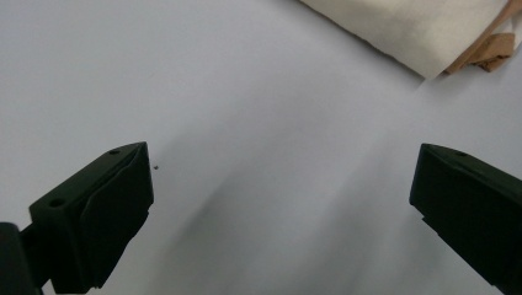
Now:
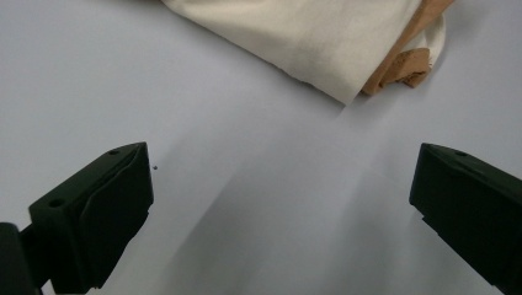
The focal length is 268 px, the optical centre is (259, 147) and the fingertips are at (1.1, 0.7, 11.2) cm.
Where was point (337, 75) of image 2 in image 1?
[429, 48]
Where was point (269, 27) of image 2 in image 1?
out of view
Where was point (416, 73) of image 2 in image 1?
[499, 56]
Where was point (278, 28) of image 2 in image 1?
out of view
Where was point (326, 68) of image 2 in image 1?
[419, 40]
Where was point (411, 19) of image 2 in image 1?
[507, 2]
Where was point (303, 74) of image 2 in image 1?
[391, 45]
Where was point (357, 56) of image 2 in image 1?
[452, 31]
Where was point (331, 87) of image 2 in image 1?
[419, 60]
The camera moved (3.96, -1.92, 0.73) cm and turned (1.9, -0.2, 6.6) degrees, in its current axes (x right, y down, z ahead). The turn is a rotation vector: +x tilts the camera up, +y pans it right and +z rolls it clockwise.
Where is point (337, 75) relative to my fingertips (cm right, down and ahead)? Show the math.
In image 1: (429, 48)
Lens distortion: small
With the camera's turn undone = (429, 48) rotated by (-1.9, 0.2, -6.6) degrees = (416, 39)
Parallax in x = 416 - 337 = 79 px
Pixels from centre = 416 - 259 = 157 px
Depth = (focal length × move right - pixels from centre × move ahead) / parallax = (268 × 3.96 - 157 × 0.73) / 79 = (1061.28 - 114.61) / 79 = 946.67 / 79 = 12.0 cm
Right of the camera = (x - centre x) × depth / focal length = (337 - 259) × 12.0 / 268 = 3.5 cm
Down from the camera = (y - centre y) × depth / focal length = (75 - 147) × 12.0 / 268 = -3.2 cm
From the fingertips = (right, down, depth) - fingertips = (3.5, -3.2, 12.0) - (1.1, 0.7, 11.2) = (2.4, -3.9, 0.8) cm
Between the fingers? no
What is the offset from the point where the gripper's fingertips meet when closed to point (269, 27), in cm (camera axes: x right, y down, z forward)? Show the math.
In image 1: out of view, so can't triangulate
Estimated depth ≈ 12.6 cm
Right of the camera = (x - centre x) × depth / focal length = (269 - 259) × 12.6 / 268 = 0.5 cm
Down from the camera = (y - centre y) × depth / focal length = (27 - 147) × 12.6 / 268 = -5.6 cm
From the fingertips = (right, down, depth) - fingertips = (0.5, -5.6, 12.6) - (1.1, 0.7, 11.2) = (-0.6, -6.3, 1.4) cm
Between the fingers? no
